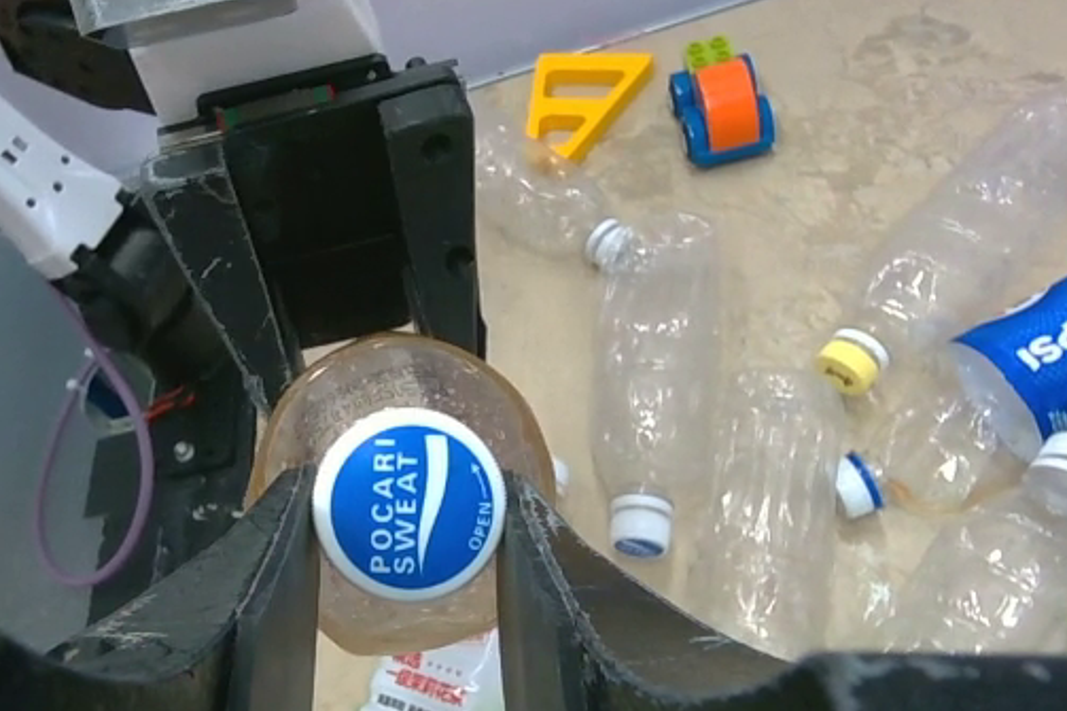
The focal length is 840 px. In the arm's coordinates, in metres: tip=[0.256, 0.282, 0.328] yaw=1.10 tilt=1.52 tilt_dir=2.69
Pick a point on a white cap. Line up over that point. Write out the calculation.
White cap: at (858, 487)
Spot straight below the gripper: (412, 493)
Error right in the picture ≈ 0.138 m
Error up in the picture ≈ 0.131 m
Picture right, in the arm's axes = (cos(yaw), sin(yaw)) = (cos(1.10), sin(1.10)) = (0.454, 0.891)
Picture up, in the arm's axes = (-sin(yaw), cos(yaw)) = (-0.891, 0.454)
Move = error right × picture right + error up × picture up = 0.138 × (0.454, 0.891) + 0.131 × (-0.891, 0.454) = (-0.054, 0.182) m
Goal = tip + move = (0.256, 0.282) + (-0.054, 0.182) = (0.202, 0.464) m
Distance to move = √((-0.054)² + 0.182²) = 0.190 m
Lined up before moving (within 0.02 m)? 0.190 ≥ 0.02, so no
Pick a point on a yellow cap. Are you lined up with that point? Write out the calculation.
Yellow cap: at (849, 363)
Spot straight below the gripper: (412, 493)
Error right in the picture ≈ 0.149 m
Error up in the picture ≈ 0.189 m
Picture right, in the arm's axes = (cos(yaw), sin(yaw)) = (cos(1.10), sin(1.10)) = (0.454, 0.891)
Picture up, in the arm's axes = (-sin(yaw), cos(yaw)) = (-0.891, 0.454)
Move = error right × picture right + error up × picture up = 0.149 × (0.454, 0.891) + 0.189 × (-0.891, 0.454) = (-0.101, 0.219) m
Goal = tip + move = (0.256, 0.282) + (-0.101, 0.219) = (0.155, 0.501) m
Distance to move = √((-0.101)² + 0.219²) = 0.241 m
Lined up (within 0.02 m)? 0.241 ≥ 0.02, so no
